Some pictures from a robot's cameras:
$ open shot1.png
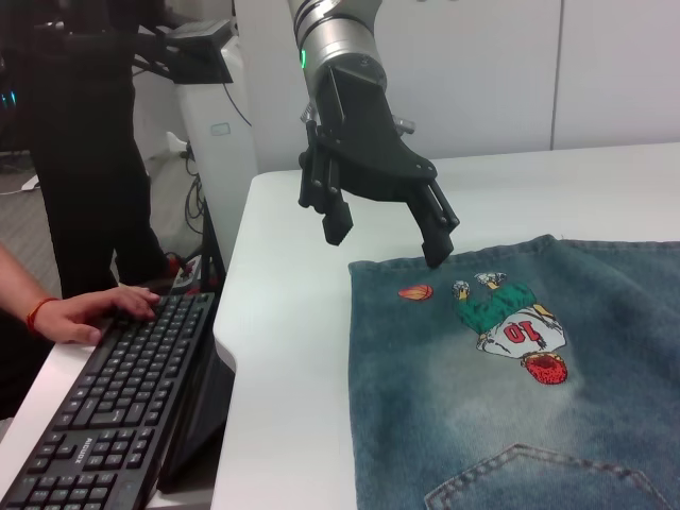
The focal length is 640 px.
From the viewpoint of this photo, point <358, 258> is 24.5 inches away.
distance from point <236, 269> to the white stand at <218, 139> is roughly 40.5 inches
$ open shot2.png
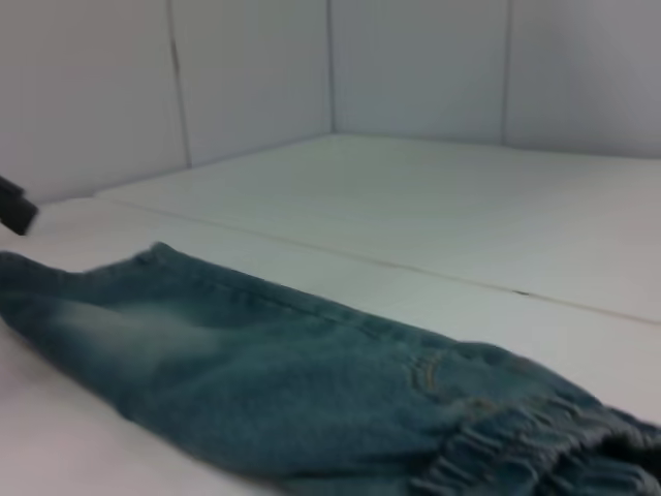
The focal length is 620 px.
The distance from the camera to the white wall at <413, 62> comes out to 46.5 inches.
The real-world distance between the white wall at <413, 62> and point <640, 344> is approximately 33.9 inches.
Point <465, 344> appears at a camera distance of 15.3 inches.
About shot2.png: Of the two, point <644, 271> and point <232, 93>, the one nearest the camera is point <644, 271>.
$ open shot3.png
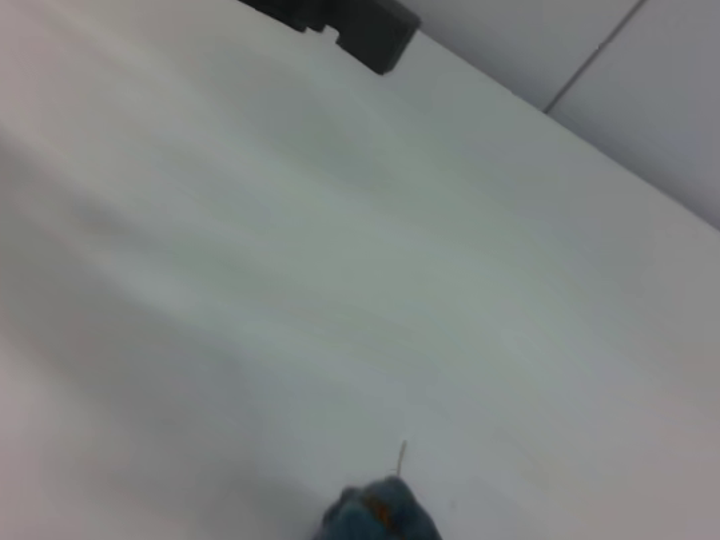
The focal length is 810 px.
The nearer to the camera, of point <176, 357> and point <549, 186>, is point <176, 357>.
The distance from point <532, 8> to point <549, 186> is 5.1 inches.
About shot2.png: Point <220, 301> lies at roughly 20.1 inches from the camera.
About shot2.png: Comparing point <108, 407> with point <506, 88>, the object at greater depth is point <506, 88>.
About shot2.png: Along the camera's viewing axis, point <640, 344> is 16.9 inches out.
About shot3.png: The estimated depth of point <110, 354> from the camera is 12.5 inches.
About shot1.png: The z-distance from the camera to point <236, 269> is 24.7 inches.
